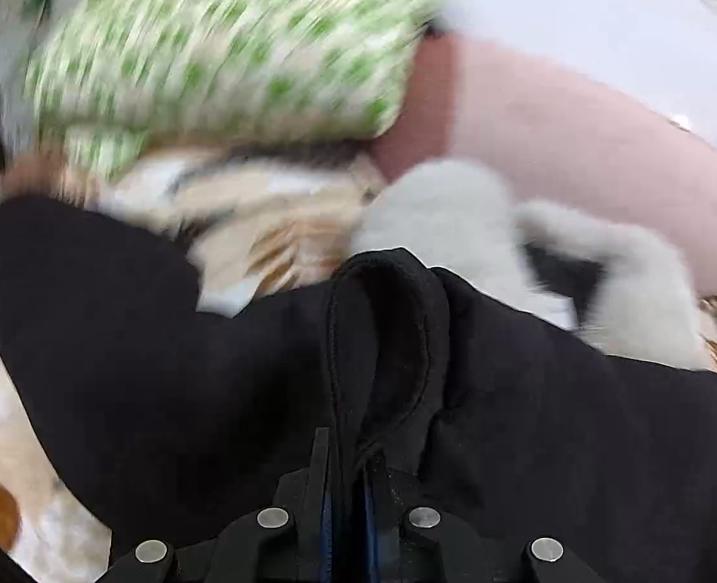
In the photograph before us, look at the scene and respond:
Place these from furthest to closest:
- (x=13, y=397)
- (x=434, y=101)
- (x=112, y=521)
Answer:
(x=434, y=101) > (x=13, y=397) > (x=112, y=521)

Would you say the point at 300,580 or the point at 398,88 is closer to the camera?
the point at 300,580

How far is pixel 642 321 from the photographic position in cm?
25.0

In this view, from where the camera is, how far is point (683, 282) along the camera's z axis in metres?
0.270

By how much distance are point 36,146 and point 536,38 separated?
0.814 meters

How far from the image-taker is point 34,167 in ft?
1.271

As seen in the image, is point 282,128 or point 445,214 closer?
point 445,214

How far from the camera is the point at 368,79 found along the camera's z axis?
31.5 centimetres

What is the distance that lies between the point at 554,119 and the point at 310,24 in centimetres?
30.0

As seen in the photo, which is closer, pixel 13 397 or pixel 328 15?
pixel 13 397

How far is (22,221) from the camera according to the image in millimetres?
264

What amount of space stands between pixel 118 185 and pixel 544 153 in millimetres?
499

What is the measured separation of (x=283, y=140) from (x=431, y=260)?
24.3 centimetres

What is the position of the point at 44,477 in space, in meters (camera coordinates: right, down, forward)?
(-0.191, 0.106, 0.163)

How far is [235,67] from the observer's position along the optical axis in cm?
32.1

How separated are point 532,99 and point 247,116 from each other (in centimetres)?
33.1

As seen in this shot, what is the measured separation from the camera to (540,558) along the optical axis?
5.6 cm

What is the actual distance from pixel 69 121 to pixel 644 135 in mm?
753

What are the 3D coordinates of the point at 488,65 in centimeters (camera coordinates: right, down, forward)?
(16.5, -29.2, 42.7)

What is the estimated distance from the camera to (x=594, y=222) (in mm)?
332

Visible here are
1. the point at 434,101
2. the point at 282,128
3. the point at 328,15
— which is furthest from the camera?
the point at 434,101

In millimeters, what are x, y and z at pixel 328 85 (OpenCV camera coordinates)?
(-26, -187, 322)

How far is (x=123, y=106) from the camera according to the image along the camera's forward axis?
356mm
